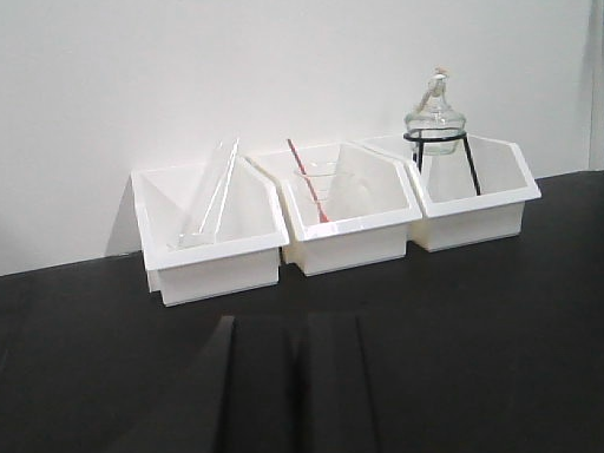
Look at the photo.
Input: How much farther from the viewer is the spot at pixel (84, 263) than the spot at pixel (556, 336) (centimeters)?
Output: 27.3 cm.
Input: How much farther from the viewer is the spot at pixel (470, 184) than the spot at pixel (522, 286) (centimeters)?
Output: 19.2 cm.
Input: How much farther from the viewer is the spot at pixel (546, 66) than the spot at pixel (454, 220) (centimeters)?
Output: 23.3 cm.
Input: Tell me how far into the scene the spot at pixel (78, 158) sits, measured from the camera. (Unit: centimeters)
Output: 74.8 cm.
